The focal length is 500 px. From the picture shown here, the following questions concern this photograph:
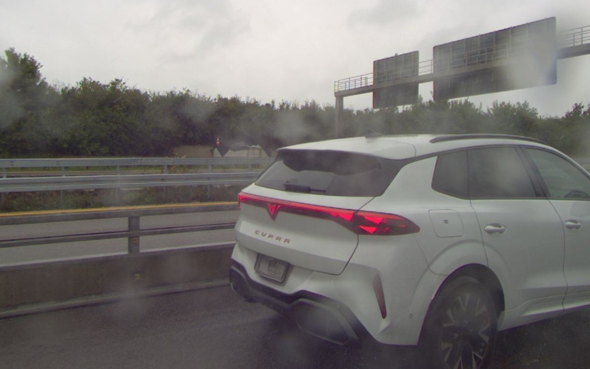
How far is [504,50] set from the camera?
36703 mm

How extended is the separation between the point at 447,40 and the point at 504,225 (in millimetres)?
39836

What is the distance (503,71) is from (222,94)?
26670 millimetres

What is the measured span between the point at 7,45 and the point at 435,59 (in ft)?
108

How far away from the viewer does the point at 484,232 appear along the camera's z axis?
3484 millimetres

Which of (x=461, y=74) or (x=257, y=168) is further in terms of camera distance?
(x=461, y=74)

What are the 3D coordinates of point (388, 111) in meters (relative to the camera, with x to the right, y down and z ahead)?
(10.23, -7.83, 57.43)

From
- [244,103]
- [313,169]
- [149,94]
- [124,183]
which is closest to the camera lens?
[313,169]

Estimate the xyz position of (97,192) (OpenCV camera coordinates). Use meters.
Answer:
(-5.02, 0.21, 12.30)

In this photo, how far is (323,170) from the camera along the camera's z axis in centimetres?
295

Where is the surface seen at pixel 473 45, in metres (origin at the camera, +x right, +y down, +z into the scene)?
(13.14, -9.99, 38.93)

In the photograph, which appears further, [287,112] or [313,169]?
[287,112]

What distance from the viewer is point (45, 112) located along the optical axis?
111 feet

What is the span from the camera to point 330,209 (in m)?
2.86

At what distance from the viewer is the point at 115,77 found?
3862 centimetres

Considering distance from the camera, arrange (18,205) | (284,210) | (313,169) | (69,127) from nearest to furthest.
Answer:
(284,210) < (313,169) < (18,205) < (69,127)

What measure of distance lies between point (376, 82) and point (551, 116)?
43269 millimetres

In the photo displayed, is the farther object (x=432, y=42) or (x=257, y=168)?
(x=432, y=42)

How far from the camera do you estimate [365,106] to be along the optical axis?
205 ft

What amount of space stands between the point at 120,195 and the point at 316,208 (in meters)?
10.7

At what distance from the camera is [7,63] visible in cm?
3306

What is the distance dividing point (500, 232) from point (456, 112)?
63435mm

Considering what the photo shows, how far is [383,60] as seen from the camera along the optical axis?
45.8 m
